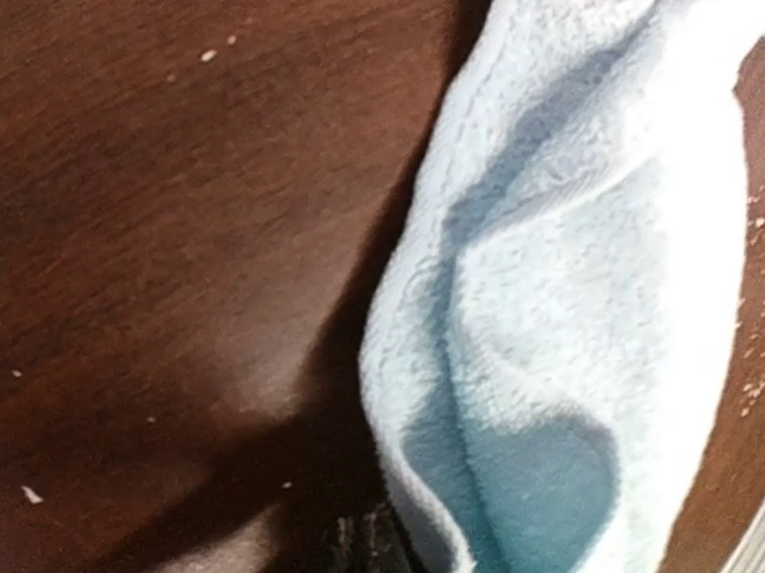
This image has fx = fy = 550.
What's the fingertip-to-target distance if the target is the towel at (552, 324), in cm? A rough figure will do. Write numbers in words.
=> six centimetres
